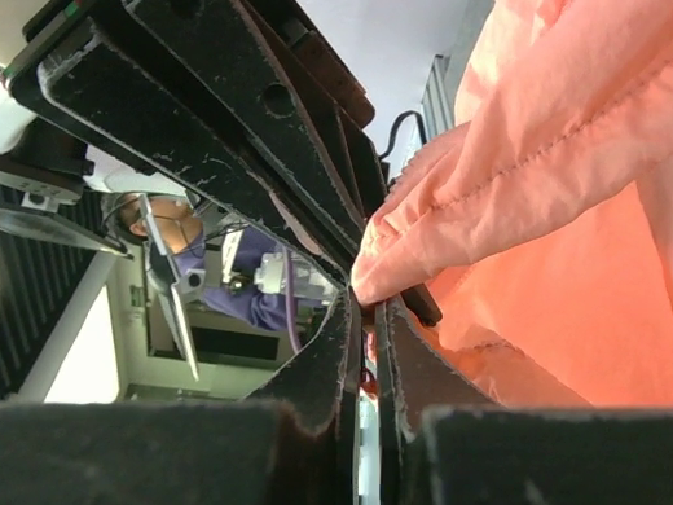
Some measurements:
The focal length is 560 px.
Tell which is farther away: pixel <25, 356> or pixel <174, 228>. -> Pixel <25, 356>
Tell which is farther away: pixel <634, 389> or pixel <39, 427>. -> Pixel <634, 389>
Tell which is farther away: pixel <436, 58> or pixel <162, 42>. -> Pixel <436, 58>
Tell me the distance between the camera and pixel <404, 255>. -> 13.5 cm
Quick check: how far is pixel <634, 389> from pixel <162, 42>? -> 20.0 cm
